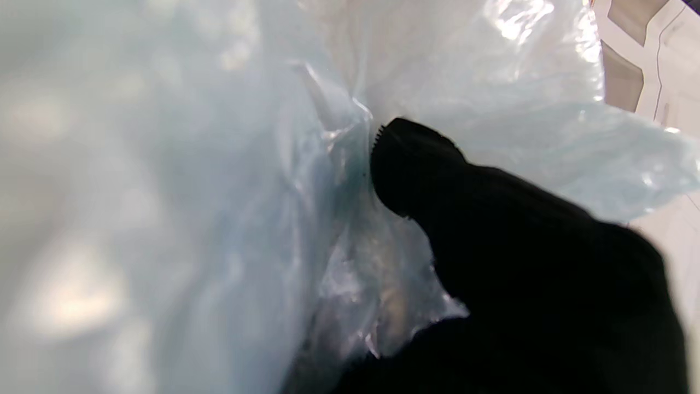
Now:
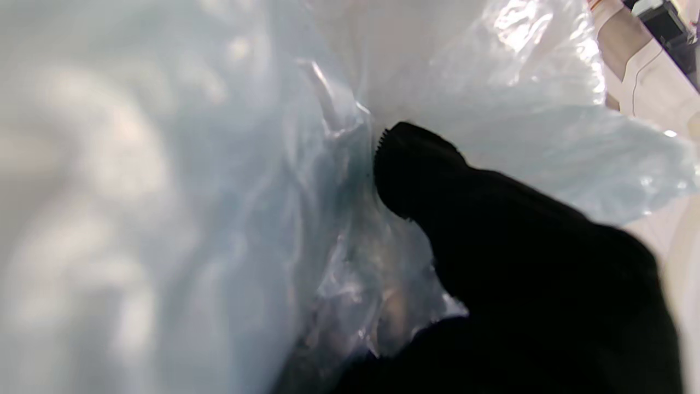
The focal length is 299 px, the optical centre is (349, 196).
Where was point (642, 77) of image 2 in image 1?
[666, 37]
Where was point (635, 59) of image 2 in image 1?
[656, 20]
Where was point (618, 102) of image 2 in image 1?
[641, 68]
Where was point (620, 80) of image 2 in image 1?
[641, 44]
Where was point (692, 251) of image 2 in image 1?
out of view
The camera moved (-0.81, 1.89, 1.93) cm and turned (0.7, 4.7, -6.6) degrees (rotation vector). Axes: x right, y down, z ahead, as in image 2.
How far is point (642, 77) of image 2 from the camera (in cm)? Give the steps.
Match in image 1: (666, 37)
Lens distortion: too large to triangulate
Depth: about 75.4 cm
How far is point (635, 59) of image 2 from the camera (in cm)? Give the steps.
Match in image 1: (656, 20)
Lens distortion: too large to triangulate
Depth: about 76.3 cm
